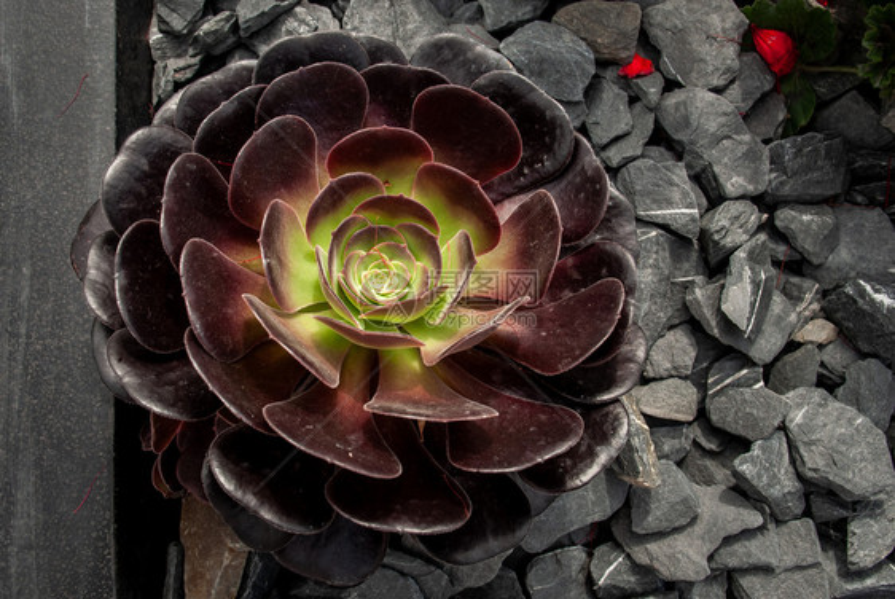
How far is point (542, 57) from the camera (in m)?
0.688
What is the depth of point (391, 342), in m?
0.593
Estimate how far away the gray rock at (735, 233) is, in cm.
70.0
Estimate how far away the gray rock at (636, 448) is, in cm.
67.5
